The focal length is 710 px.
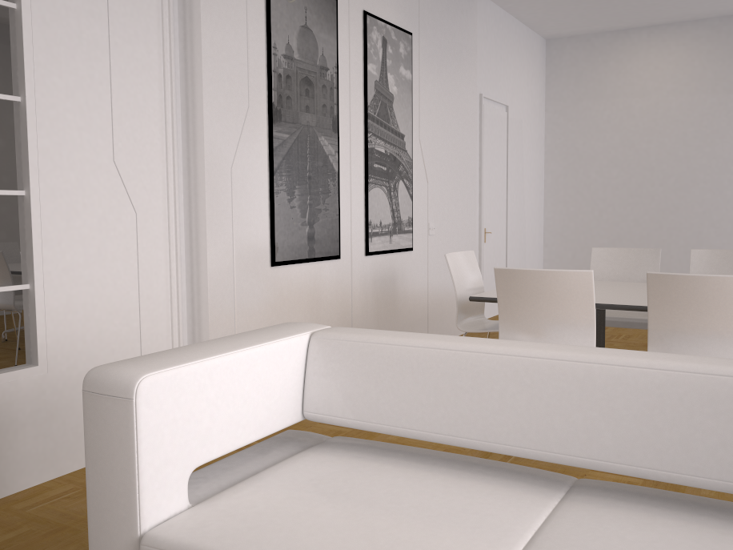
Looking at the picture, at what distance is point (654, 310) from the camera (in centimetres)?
319

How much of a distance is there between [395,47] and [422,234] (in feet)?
5.13

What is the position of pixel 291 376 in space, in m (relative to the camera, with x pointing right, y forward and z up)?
(-0.21, 2.01, -0.29)

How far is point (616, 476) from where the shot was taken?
3.22 m

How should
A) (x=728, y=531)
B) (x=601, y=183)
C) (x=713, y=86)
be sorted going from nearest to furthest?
(x=728, y=531) → (x=713, y=86) → (x=601, y=183)

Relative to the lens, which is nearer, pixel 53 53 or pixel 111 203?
pixel 53 53

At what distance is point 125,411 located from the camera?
5.04ft

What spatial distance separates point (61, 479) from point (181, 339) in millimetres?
939

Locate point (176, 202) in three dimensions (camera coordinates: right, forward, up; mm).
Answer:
(-1015, 3769, 384)

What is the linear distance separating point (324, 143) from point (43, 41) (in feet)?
6.54

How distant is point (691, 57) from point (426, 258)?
16.4 ft

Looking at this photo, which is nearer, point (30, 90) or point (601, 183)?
point (30, 90)

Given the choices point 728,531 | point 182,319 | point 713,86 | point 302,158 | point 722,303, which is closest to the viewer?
point 728,531

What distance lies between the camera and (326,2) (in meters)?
4.68

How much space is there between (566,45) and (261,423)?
884 cm

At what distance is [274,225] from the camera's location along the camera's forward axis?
14.1 feet

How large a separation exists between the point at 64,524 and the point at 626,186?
26.9 ft

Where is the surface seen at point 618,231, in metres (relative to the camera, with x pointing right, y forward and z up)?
(3.30, 9.34, 0.57)

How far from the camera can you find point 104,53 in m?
3.37

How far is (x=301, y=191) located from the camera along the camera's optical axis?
4.51 meters

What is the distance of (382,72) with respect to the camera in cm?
536

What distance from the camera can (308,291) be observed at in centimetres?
465

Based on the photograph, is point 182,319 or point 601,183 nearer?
point 182,319
